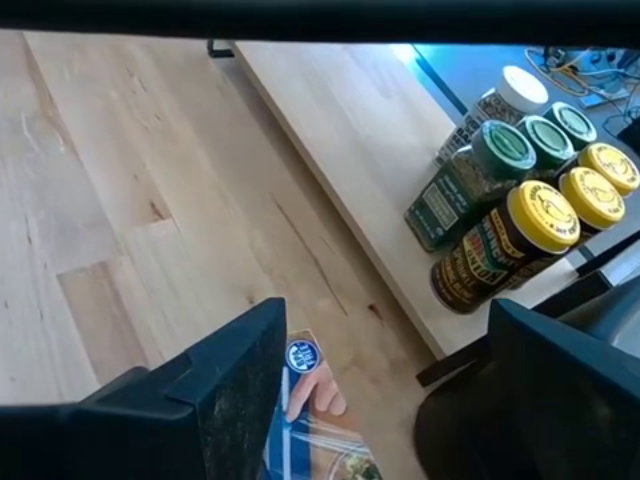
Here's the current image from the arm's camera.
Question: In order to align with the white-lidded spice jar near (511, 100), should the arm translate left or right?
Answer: Right.

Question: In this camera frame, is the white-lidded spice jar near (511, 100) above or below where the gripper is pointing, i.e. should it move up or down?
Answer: Up.

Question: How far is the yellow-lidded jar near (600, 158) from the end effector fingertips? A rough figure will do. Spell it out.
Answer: Thirty centimetres.

